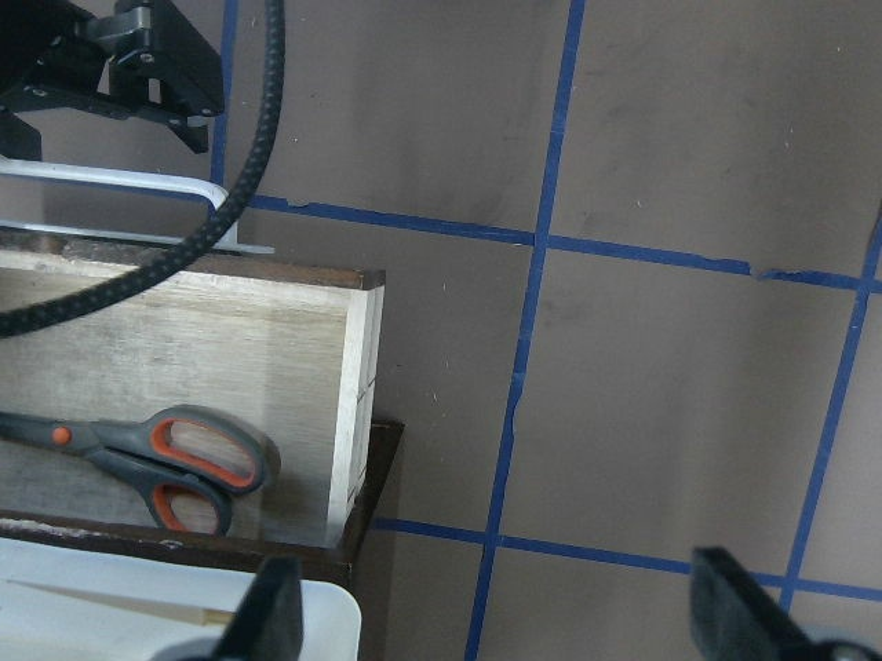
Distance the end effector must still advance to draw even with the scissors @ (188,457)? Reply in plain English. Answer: The approach depth from the fingertips to the scissors @ (188,457) is about 20.4 cm.
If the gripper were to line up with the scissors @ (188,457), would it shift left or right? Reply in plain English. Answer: Aligning the TCP with the scissors @ (188,457) requires a shift to the left.
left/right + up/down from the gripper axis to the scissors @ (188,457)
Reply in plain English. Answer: The in-plane displacement from the gripper axis to the scissors @ (188,457) amounts to 16.1 cm to the left and 3.6 cm down.
